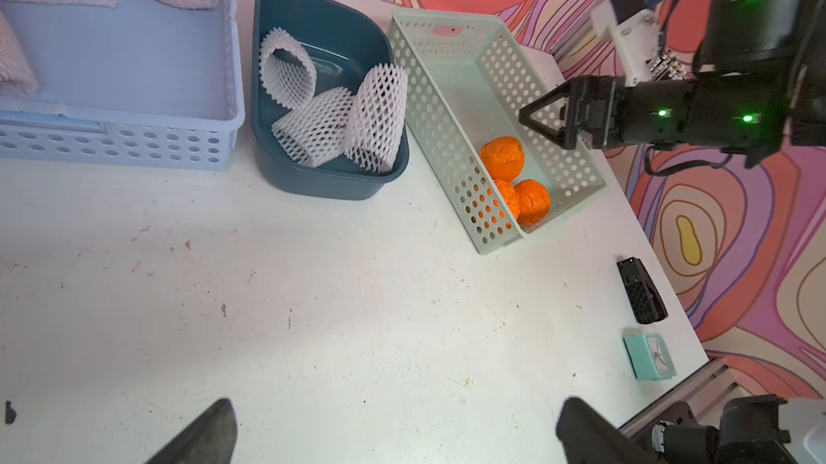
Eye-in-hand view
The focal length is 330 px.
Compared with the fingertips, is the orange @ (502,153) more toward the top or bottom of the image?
top

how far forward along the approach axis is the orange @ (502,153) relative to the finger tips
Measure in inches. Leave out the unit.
16.0

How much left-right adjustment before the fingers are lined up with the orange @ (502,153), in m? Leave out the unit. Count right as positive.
0.150

